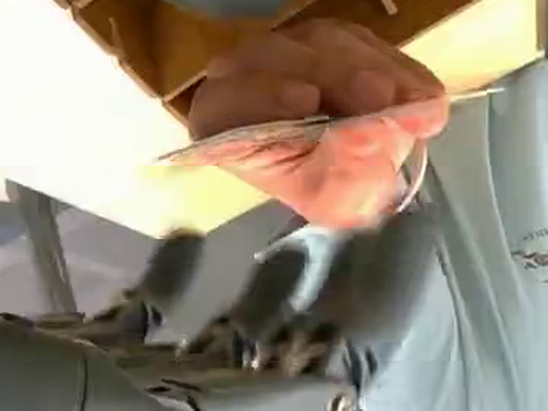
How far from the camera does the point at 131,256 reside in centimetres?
246.2

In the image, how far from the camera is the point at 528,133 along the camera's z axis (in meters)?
0.616

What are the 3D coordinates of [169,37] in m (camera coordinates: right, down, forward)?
(-0.045, -0.072, 0.286)

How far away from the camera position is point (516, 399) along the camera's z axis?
0.564 meters

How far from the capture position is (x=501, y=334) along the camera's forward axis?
0.575 meters

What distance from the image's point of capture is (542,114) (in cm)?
61.8

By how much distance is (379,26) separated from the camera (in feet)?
0.904

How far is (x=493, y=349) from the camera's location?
0.574 meters

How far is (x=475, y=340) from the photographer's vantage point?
1.896 ft

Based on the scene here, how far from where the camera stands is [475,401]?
0.568 meters
